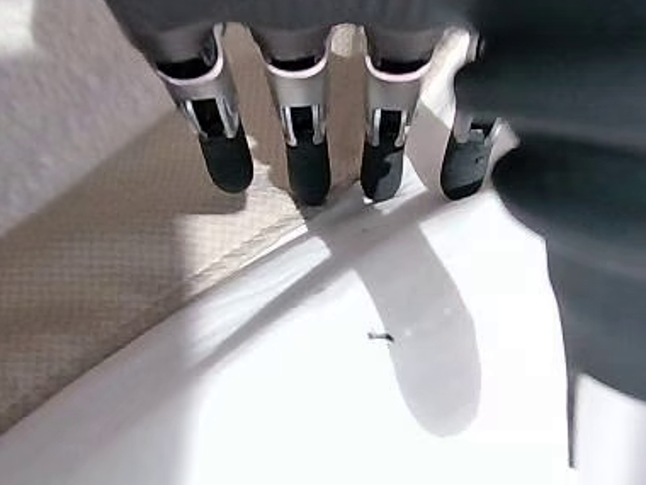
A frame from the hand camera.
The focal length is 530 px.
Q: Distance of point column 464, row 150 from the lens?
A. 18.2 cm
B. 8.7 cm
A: A
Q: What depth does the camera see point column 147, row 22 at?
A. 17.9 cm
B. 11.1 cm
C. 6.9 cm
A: B
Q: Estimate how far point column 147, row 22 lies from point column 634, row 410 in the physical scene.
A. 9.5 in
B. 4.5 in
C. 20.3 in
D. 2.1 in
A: B
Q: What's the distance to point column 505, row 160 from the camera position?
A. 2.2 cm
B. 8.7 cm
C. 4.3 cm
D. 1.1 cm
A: B
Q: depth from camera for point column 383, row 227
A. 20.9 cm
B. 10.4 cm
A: A
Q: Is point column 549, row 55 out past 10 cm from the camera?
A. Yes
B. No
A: B
